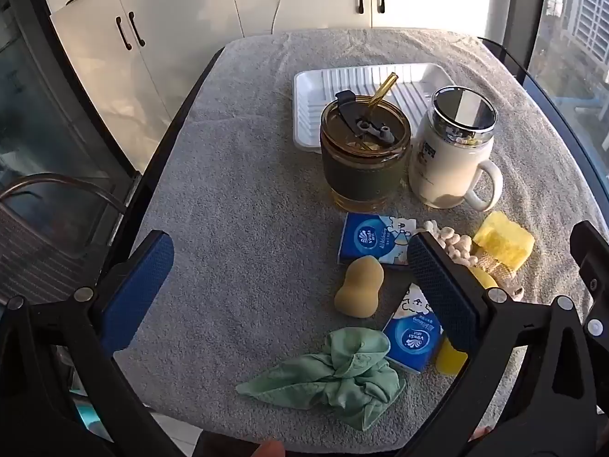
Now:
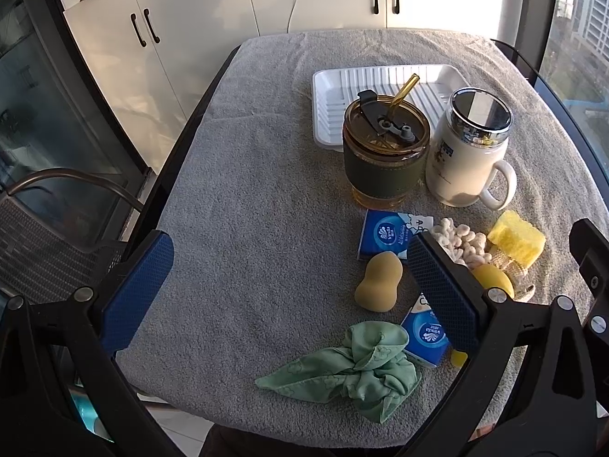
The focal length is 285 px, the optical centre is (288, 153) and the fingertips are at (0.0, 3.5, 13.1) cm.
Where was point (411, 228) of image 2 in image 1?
[392, 231]
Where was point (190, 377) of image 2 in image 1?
[172, 383]
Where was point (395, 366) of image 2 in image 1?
[376, 374]
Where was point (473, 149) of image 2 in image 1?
[456, 149]
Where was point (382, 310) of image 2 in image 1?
[363, 316]
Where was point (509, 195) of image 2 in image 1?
[495, 196]
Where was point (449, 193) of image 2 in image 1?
[432, 194]
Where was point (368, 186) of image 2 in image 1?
[347, 189]
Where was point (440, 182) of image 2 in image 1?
[423, 183]
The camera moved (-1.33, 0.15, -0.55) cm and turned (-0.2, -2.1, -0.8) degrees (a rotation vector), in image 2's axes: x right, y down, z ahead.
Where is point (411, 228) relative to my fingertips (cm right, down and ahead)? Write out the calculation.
In image 1: (392, 231)
Lens distortion: too large to triangulate
Depth by eye: about 26.2 cm
Right of the camera: about 12.4 cm
Down from the camera: about 7.5 cm
Offset = (right, down, depth) - fingertips = (12.4, 7.5, 26.2) - (0.0, 3.5, 13.1) = (12.4, 4.0, 13.1) cm
If I closed now, would that point be between the fingertips? no
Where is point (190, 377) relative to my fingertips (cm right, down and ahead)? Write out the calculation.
In image 1: (172, 383)
Lens distortion: too large to triangulate
Depth by eye: about 20.6 cm
Right of the camera: about -9.8 cm
Down from the camera: about 22.4 cm
Offset = (right, down, depth) - fingertips = (-9.8, 22.4, 20.6) - (0.0, 3.5, 13.1) = (-9.8, 18.9, 7.5) cm
If I closed now, would that point be between the fingertips? no
